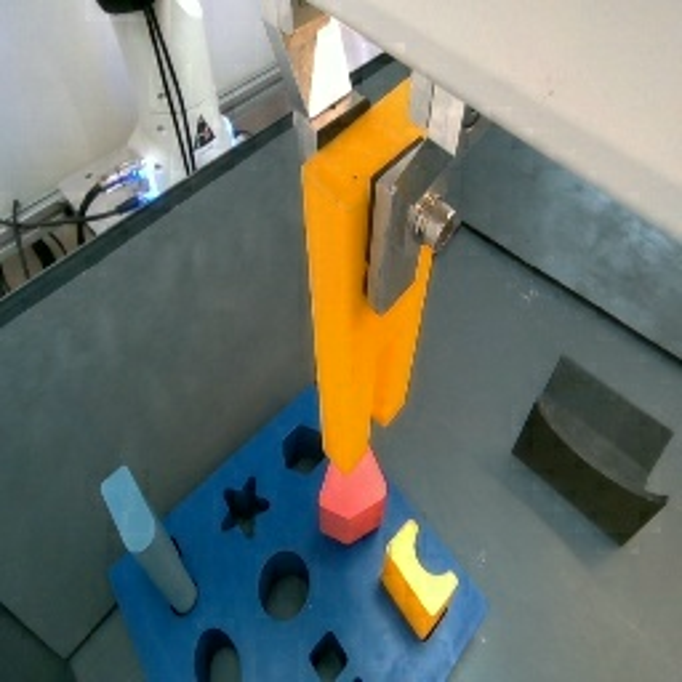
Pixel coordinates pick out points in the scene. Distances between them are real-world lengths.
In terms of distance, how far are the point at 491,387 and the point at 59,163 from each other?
79.4 centimetres

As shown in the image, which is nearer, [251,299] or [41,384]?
[41,384]

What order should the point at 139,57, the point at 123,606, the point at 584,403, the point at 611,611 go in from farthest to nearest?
the point at 139,57 > the point at 584,403 > the point at 611,611 > the point at 123,606

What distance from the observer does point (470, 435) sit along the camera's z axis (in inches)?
18.51

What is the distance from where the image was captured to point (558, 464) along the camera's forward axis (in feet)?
1.37

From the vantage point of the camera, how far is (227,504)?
38.4 cm

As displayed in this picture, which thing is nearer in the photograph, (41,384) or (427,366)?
(41,384)

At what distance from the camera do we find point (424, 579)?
0.30m

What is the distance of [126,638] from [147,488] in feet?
0.32

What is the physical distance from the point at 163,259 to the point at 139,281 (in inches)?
1.10

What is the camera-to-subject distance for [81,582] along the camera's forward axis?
36.9cm

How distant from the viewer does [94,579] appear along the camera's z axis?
1.230ft

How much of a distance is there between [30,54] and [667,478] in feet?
3.26

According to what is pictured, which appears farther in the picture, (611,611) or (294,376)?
(294,376)

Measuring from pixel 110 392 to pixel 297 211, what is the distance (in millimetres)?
248

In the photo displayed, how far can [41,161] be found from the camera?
0.74 m

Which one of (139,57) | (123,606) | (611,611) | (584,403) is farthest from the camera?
(139,57)

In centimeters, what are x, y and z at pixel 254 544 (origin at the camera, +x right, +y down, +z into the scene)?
(-6.9, 13.2, 36.3)

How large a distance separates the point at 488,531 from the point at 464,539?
2.6 centimetres

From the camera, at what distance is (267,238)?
0.47 metres

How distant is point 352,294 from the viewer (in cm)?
13.9

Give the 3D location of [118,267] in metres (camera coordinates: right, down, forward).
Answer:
(-0.202, -0.054, 0.391)

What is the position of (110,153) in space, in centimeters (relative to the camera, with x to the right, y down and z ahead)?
(-43.9, -28.2, 81.6)
